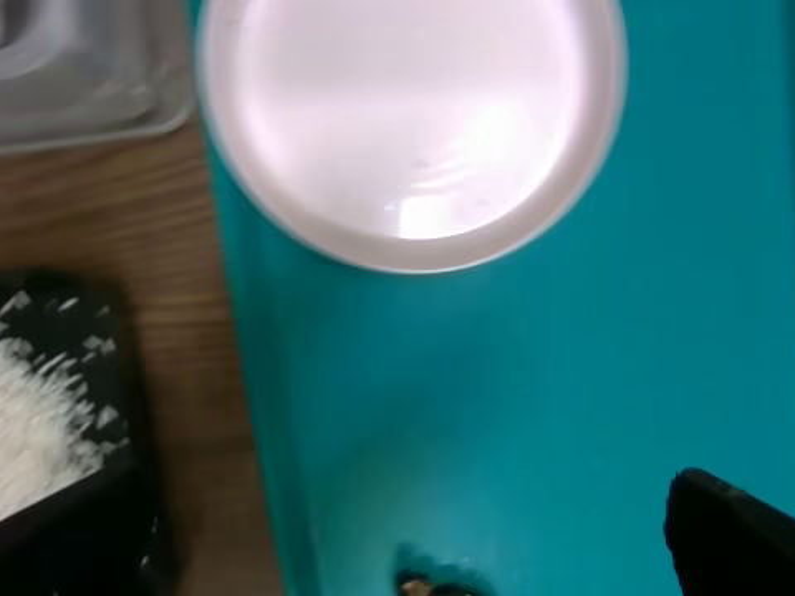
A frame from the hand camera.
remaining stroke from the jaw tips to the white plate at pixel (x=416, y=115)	20 cm
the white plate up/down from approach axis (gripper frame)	4 cm up
